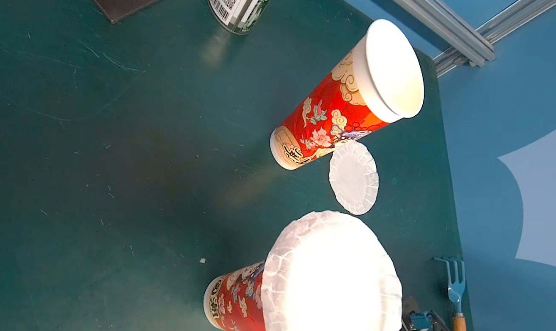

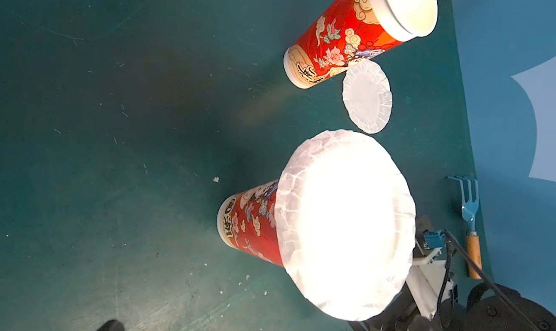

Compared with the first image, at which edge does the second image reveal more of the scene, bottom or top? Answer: Bottom.
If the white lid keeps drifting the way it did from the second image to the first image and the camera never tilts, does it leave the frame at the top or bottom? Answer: Bottom.
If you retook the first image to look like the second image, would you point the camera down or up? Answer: Down.
